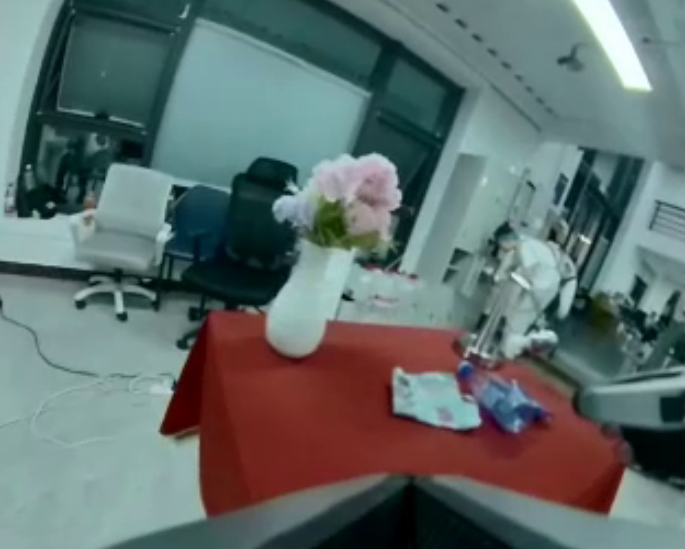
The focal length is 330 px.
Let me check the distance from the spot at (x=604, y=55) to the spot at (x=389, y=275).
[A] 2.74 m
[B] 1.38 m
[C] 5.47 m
A
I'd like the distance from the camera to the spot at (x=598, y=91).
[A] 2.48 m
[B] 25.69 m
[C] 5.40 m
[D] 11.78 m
A
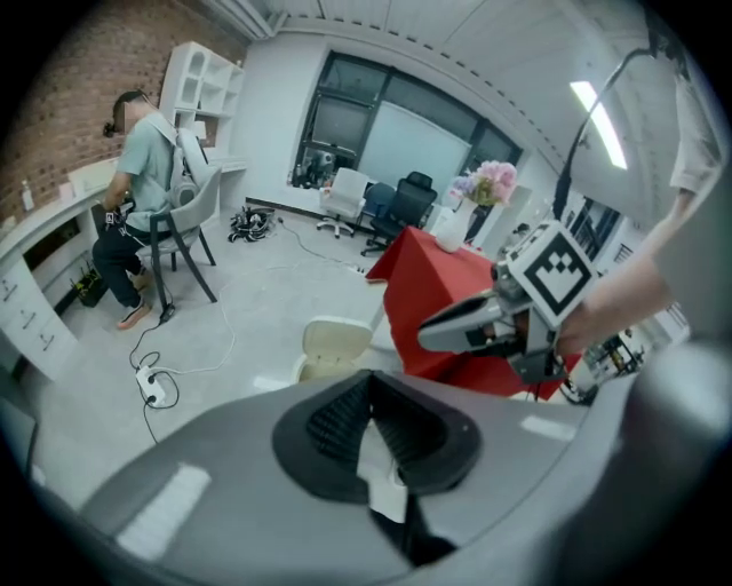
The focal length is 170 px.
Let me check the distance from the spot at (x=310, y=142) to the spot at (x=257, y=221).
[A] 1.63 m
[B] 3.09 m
A
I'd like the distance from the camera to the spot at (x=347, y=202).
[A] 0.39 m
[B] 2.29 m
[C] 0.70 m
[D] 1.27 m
B
